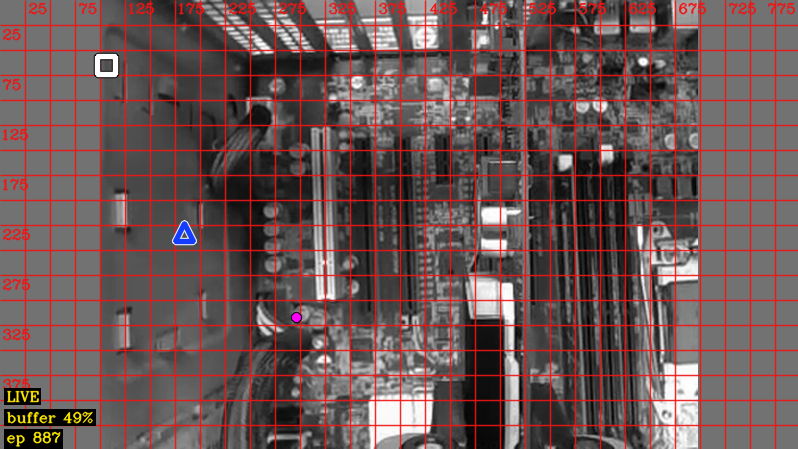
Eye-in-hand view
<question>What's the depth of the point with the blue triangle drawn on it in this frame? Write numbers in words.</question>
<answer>Twenty-five centimetres</answer>
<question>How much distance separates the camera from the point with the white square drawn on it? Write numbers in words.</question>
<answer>Twenty centimetres</answer>
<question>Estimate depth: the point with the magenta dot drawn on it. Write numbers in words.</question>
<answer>Thirty-two centimetres</answer>
